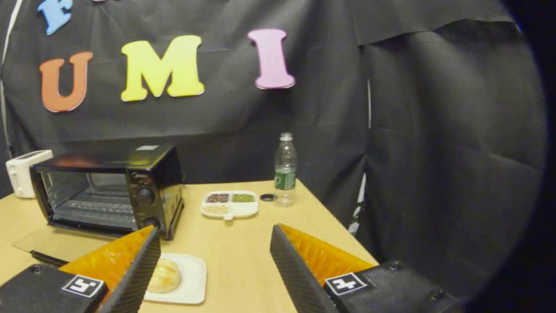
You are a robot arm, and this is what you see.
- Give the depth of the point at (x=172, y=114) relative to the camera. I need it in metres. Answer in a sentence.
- The point at (x=172, y=114) has a depth from the camera of 0.791 metres.
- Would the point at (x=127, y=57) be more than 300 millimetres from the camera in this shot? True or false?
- True.
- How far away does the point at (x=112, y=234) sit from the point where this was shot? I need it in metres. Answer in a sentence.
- The distance between the lens and the point at (x=112, y=234) is 0.373 metres.
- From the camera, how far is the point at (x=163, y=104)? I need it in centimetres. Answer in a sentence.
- Relative to the camera, the point at (x=163, y=104) sits at a depth of 77.4 centimetres.
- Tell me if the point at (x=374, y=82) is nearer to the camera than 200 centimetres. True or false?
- True.
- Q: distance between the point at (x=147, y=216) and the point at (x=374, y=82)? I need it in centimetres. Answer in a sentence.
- The distance of the point at (x=147, y=216) from the point at (x=374, y=82) is about 98.7 centimetres.
